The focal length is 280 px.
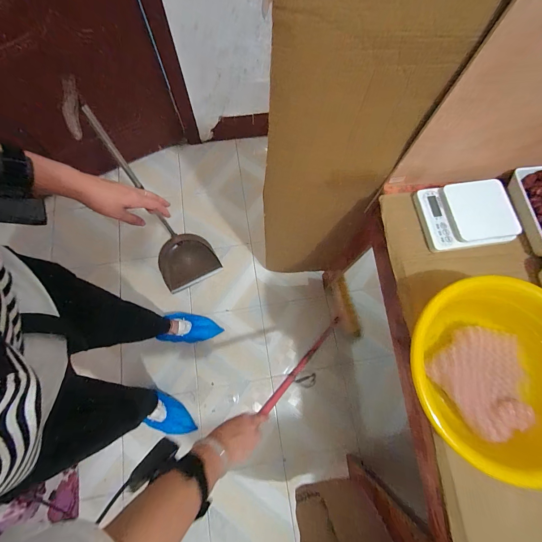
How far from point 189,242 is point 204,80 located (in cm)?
72.4

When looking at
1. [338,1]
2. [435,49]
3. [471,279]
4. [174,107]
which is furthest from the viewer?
[174,107]

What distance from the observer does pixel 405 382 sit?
1.837 feet

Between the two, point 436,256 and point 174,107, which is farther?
point 174,107

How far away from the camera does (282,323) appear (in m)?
1.220

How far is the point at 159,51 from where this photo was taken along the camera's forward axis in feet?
3.469

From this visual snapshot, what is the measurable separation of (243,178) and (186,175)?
28.6cm

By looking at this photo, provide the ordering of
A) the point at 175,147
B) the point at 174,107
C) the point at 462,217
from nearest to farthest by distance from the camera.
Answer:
1. the point at 462,217
2. the point at 174,107
3. the point at 175,147

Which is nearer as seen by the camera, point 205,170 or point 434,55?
point 434,55

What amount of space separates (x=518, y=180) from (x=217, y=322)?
1073 mm

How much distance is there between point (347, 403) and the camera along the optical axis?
112.2 cm

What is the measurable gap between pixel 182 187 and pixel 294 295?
769 millimetres

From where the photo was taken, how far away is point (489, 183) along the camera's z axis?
0.564m

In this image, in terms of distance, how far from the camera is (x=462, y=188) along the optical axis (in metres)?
0.560

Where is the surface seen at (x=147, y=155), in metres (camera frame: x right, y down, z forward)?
(-0.625, -0.582, 1.402)

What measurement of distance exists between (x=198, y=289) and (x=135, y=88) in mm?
895

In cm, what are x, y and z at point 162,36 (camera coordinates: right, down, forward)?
(-39.3, -84.9, 100.6)

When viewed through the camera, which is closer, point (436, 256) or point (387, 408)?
point (436, 256)

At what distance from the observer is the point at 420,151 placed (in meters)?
0.508

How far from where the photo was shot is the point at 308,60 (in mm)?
355

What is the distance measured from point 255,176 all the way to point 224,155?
203 millimetres

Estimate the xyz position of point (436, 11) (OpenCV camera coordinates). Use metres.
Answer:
(0.178, -0.278, 0.298)

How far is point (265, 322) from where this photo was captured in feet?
4.017
